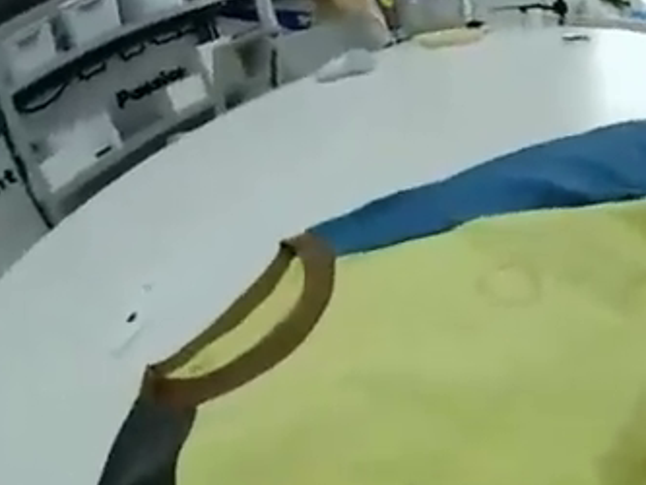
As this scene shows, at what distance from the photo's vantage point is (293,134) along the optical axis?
1.842 ft

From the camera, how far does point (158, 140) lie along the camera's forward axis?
2.116 meters

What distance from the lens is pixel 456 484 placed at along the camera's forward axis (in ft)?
0.377

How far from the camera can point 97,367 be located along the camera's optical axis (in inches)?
9.93

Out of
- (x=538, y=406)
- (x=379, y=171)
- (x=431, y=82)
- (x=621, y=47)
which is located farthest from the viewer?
(x=621, y=47)

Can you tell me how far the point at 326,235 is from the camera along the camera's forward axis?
0.915ft

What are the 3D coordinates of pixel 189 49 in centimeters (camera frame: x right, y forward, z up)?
(-95.9, 251.0, 133.8)

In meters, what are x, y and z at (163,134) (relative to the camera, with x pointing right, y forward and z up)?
(-0.879, 2.090, 0.608)

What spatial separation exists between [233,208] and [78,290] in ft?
0.626

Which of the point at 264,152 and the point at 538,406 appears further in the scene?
the point at 264,152

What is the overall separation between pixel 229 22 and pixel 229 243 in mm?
2859

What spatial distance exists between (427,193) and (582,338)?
0.167 m

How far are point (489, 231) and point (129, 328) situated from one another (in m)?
0.256

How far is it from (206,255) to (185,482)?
0.669 feet

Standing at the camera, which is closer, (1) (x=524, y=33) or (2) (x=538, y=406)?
(2) (x=538, y=406)

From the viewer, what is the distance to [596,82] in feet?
1.620

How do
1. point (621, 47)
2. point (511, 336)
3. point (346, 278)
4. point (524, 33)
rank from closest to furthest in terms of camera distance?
point (511, 336), point (346, 278), point (621, 47), point (524, 33)

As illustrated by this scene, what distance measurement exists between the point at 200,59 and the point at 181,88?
0.657 ft

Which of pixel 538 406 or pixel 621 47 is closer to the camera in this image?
pixel 538 406

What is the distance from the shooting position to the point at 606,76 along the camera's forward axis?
0.526 m

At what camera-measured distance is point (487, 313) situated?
177 mm

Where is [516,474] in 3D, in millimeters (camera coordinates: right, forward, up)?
(63, 110, -76)

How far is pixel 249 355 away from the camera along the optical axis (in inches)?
8.00
